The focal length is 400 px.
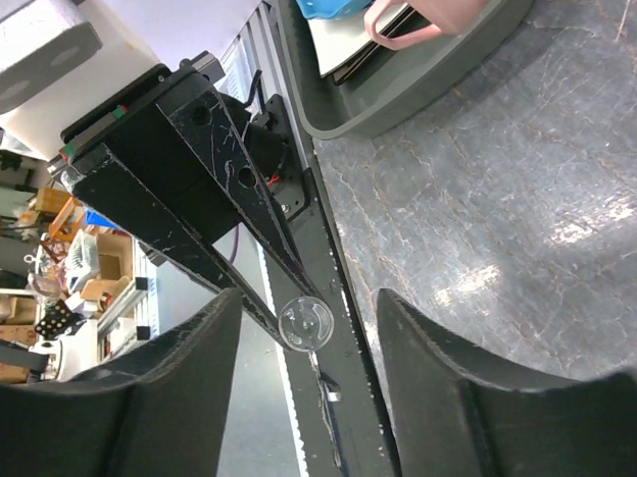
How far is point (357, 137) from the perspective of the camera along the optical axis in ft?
1.369

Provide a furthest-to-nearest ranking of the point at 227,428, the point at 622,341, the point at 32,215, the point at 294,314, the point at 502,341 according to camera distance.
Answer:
the point at 32,215
the point at 227,428
the point at 502,341
the point at 622,341
the point at 294,314

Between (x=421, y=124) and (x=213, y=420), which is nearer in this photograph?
(x=213, y=420)

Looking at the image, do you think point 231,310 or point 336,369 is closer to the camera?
point 231,310

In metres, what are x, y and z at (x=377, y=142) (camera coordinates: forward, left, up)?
(0.437, -0.064, 0.105)

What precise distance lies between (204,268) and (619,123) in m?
0.293

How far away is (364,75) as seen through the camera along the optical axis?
0.458 meters

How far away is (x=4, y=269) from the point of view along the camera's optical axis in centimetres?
368.2

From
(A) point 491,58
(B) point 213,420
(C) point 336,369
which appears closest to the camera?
(B) point 213,420

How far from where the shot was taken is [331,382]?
42.5 centimetres

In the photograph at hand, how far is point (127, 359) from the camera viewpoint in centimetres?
8.3

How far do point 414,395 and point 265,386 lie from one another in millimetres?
443

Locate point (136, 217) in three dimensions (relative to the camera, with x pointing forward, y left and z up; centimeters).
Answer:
(15.7, 7.2, 0.8)

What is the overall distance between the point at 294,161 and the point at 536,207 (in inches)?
11.98

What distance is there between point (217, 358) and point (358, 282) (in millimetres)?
323

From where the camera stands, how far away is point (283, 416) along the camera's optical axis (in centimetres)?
47.1

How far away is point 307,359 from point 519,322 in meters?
0.237

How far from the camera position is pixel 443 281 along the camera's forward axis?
354 millimetres

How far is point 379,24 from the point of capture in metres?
0.416

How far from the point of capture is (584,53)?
299 mm

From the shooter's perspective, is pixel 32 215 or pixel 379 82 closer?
pixel 379 82

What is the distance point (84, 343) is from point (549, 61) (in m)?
1.064

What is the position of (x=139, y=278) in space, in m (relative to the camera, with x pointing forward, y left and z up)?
(0.835, 0.378, -0.085)
